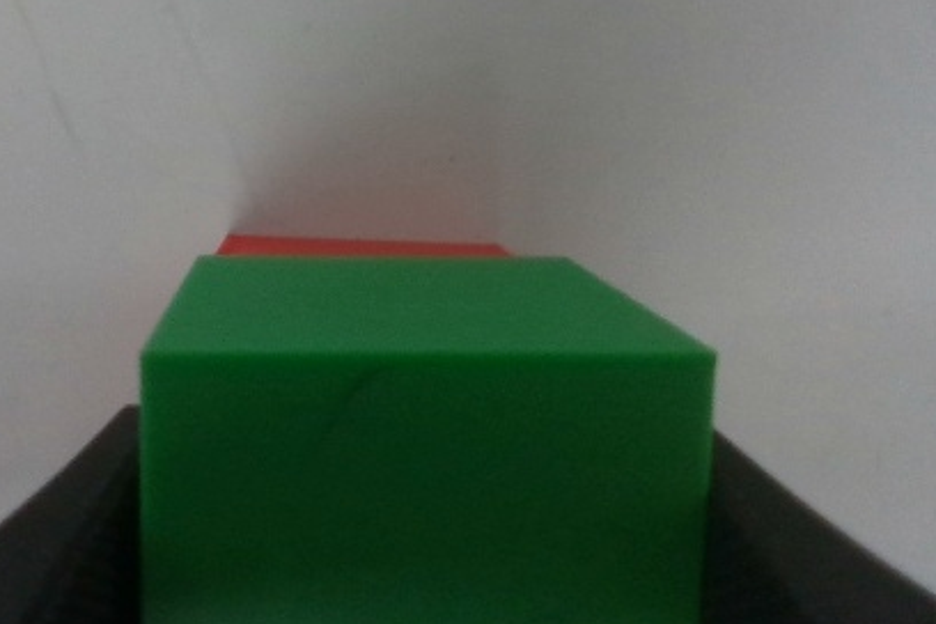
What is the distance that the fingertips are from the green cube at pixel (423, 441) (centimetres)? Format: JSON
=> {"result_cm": 2.4}
